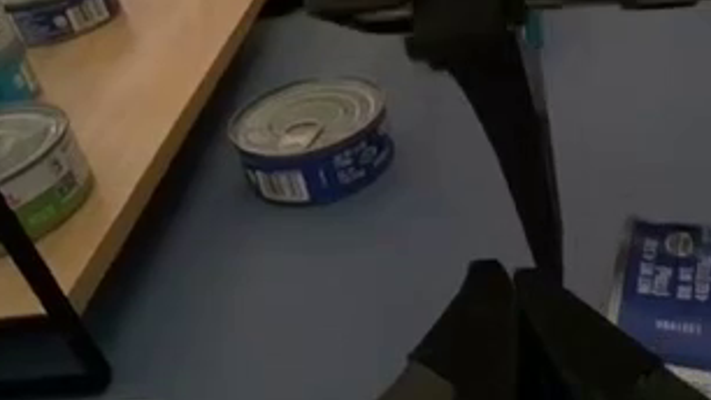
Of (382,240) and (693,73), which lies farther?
(693,73)

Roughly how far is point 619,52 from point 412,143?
15.3 cm

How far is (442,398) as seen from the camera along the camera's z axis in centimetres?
6.7

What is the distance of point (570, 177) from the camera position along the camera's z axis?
1.203 feet

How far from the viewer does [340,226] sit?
376mm

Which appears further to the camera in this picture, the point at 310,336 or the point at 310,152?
the point at 310,152

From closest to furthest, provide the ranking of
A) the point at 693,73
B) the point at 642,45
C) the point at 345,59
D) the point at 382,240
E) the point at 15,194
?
the point at 15,194 < the point at 382,240 < the point at 693,73 < the point at 642,45 < the point at 345,59

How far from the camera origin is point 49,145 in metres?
0.342

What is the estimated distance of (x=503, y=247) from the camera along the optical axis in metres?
0.337

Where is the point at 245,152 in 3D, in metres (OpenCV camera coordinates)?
(-0.055, -0.025, 0.397)

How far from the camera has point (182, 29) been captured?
20.83 inches

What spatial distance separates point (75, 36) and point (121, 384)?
12.47 inches

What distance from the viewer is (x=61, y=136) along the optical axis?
34.9 centimetres

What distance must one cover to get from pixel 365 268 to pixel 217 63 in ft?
0.634

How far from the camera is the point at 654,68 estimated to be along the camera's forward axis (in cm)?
43.6

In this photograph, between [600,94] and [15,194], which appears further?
[600,94]

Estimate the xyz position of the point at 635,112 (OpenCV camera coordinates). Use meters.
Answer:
(0.155, -0.048, 0.400)

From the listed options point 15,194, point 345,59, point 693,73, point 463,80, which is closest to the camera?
point 463,80

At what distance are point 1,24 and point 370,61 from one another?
223 mm

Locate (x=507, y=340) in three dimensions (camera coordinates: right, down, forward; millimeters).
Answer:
(16, 15, 79)

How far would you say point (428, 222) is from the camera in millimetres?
364

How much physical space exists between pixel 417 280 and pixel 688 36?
0.871ft
